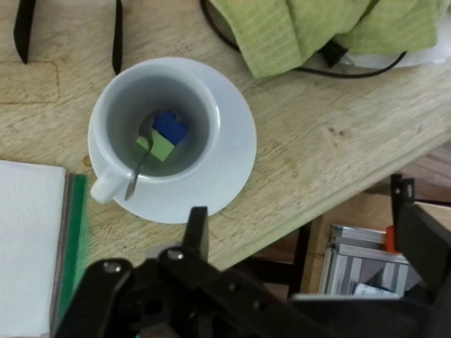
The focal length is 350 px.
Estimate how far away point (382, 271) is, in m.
0.478
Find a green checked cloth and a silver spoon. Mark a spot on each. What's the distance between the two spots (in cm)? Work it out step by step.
Green checked cloth: at (282, 28), depth ≈ 35.9 cm
Silver spoon: at (148, 121), depth ≈ 33.5 cm
Offset in the image plane ≈ 16.4 cm
Depth offset = 35.9 − 33.5 = 2.4 cm
Total distance = √(offset in the image plane² + depth offset²) = √(16.4² + 2.4²) = 16.6 cm
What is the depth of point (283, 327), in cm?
7.5
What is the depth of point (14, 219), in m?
0.342
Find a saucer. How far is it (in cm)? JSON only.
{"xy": [160, 203], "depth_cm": 36.7}
